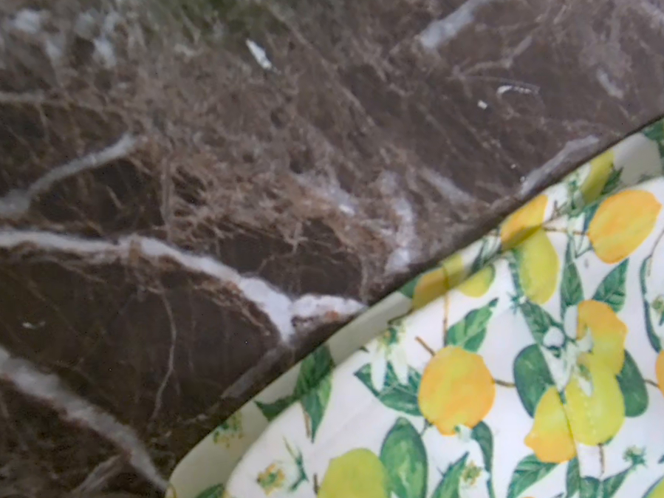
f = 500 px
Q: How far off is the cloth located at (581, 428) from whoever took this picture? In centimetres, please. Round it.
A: approx. 17 centimetres
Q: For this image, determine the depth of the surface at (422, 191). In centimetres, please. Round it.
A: approx. 15 centimetres
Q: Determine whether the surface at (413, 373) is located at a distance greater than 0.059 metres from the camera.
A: yes
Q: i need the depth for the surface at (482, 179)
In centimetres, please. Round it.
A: approx. 16 centimetres
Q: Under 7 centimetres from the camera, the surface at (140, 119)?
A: no
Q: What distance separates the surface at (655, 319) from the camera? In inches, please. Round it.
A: approx. 8 inches
